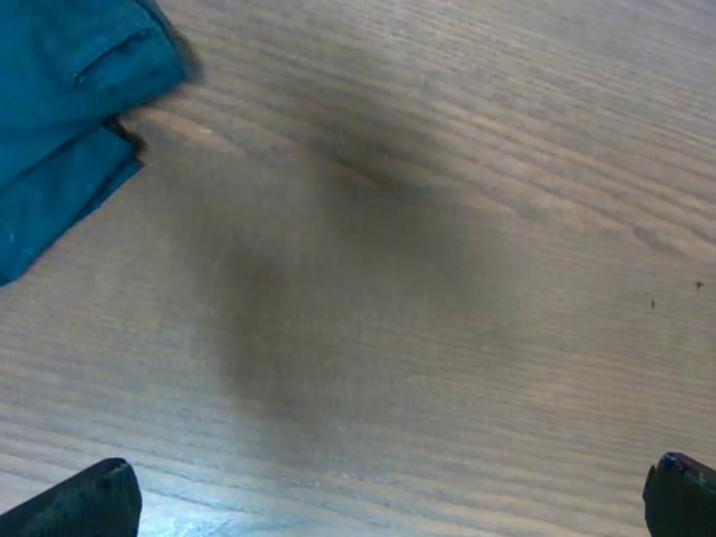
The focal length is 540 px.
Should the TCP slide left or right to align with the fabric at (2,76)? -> For the fabric at (2,76), it's left.
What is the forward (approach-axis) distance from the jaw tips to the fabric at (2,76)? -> Approx. 17.7cm.
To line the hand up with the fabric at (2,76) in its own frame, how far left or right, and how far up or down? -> Go 16.9cm left and 5.6cm up.
